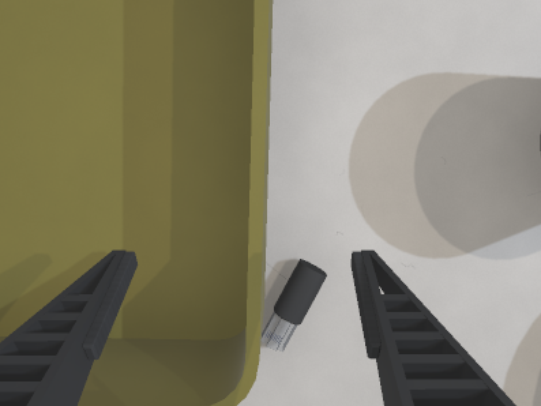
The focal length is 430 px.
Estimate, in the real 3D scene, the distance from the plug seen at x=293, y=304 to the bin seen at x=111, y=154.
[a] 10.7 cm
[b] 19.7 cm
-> a
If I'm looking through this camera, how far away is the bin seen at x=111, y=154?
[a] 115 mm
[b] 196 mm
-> b
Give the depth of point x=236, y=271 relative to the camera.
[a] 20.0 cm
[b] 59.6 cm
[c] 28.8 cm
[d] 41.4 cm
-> a
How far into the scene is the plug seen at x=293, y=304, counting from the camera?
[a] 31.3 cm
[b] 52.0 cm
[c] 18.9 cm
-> c
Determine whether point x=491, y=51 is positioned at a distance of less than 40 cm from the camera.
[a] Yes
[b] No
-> a
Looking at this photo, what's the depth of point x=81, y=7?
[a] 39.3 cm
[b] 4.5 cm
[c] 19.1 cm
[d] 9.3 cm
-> c
